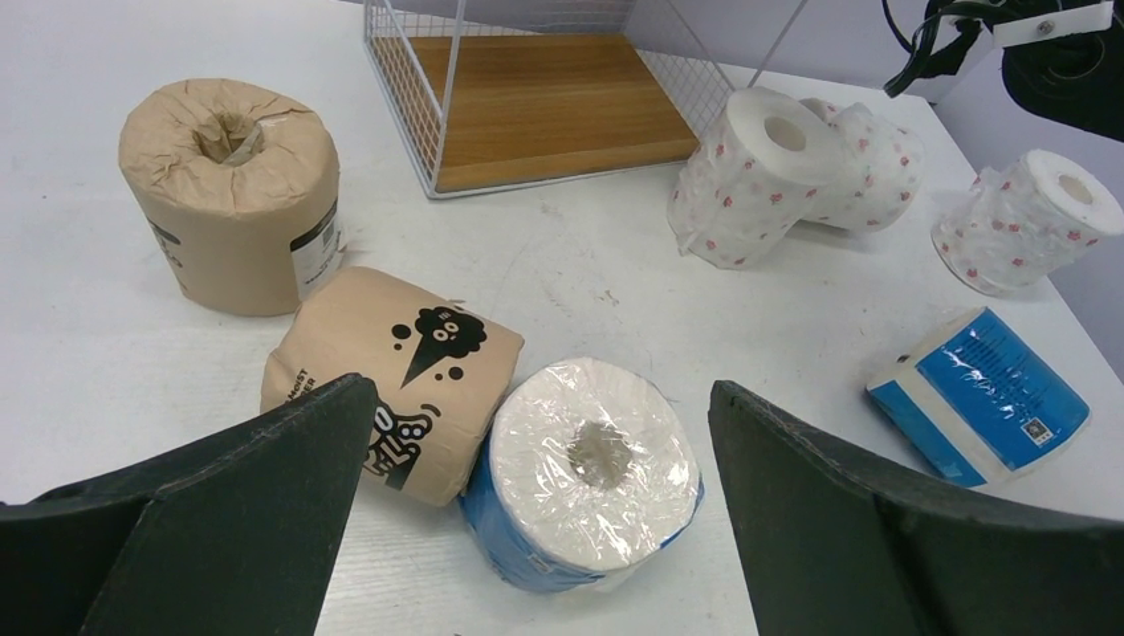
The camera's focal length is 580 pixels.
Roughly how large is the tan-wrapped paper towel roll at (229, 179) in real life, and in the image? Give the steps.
True size ≈ 14.1 cm
Opposite edges: (229, 80), (229, 312)
Size in pixels = 312 - 80 = 232 px
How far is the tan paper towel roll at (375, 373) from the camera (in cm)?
29.1
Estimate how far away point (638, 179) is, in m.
0.560
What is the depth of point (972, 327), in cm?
42.0
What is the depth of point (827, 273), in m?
0.570
